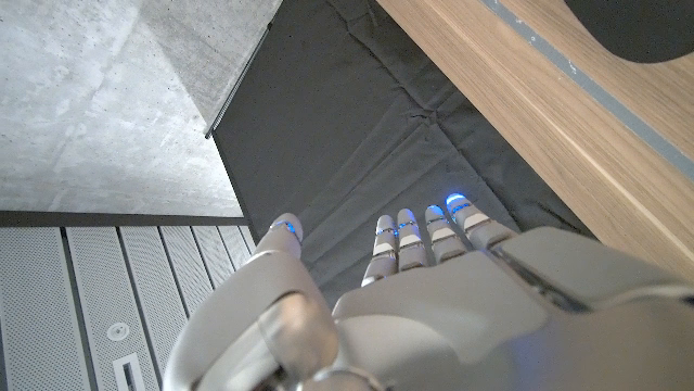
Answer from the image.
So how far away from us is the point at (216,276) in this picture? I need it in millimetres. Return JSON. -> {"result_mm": 1516}
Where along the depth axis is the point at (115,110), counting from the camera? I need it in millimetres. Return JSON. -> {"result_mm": 893}
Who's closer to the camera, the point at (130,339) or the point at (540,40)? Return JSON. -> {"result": "point at (540,40)"}
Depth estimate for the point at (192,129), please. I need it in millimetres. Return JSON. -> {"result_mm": 1118}
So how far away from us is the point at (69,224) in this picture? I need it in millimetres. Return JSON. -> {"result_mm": 1095}
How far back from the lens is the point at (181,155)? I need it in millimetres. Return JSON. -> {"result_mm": 1205}
